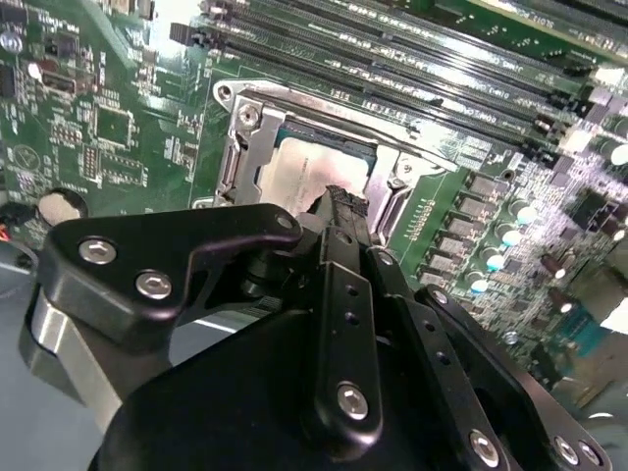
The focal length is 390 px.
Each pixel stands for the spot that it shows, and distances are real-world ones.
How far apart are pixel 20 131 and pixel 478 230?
0.215 metres

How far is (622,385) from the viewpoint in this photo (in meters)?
0.178

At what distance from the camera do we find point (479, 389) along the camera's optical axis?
9.8cm

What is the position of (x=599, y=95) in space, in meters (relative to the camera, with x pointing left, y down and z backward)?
(-0.107, -0.051, -0.143)

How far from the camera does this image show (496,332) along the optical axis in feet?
0.694

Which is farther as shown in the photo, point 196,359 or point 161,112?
point 161,112

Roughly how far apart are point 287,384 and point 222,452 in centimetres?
1.7

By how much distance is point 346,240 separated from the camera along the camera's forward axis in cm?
12.1

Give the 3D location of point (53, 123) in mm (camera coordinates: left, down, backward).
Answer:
(115, -49, -171)

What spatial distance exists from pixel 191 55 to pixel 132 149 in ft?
0.168

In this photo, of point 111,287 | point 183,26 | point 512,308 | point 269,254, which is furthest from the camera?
point 512,308

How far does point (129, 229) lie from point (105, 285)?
1.7 centimetres

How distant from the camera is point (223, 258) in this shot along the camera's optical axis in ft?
0.302

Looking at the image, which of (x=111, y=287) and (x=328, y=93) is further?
(x=328, y=93)

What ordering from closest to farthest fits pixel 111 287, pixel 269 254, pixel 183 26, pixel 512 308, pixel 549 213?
pixel 111 287, pixel 269 254, pixel 183 26, pixel 549 213, pixel 512 308

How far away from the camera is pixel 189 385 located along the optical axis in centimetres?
6.0

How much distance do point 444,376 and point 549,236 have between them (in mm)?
137

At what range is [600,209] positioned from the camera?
0.162m

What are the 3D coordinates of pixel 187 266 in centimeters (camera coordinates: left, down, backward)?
(2.5, 0.7, -7.8)

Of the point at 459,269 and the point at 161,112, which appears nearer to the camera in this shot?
the point at 161,112

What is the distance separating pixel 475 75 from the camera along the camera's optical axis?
0.148m

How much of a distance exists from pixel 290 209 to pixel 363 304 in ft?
0.305

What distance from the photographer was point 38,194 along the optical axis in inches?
7.46
